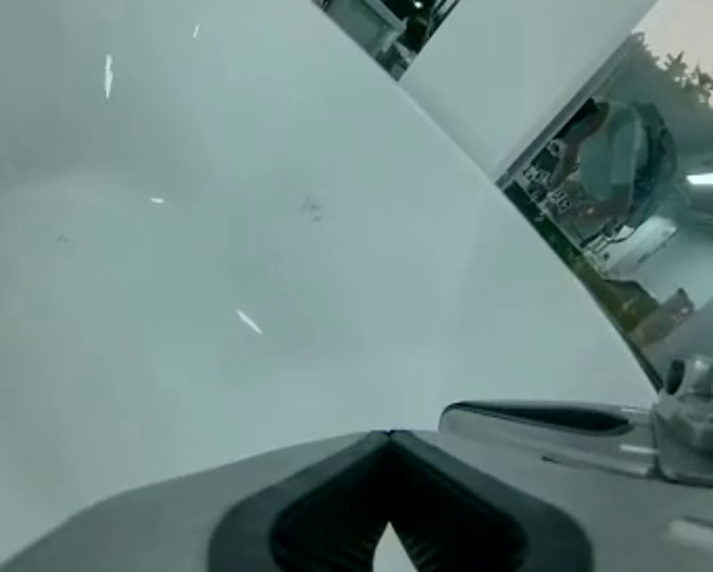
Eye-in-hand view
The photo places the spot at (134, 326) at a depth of forty-three centimetres.
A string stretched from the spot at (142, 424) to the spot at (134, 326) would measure fifteen centimetres.
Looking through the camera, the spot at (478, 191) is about thirty-six centimetres away.
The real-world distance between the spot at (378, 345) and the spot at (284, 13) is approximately fifty-seven centimetres.
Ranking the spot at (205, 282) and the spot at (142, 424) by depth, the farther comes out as the spot at (205, 282).
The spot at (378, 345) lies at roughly forty-six centimetres from the camera.
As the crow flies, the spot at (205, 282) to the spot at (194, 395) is nineteen centimetres.
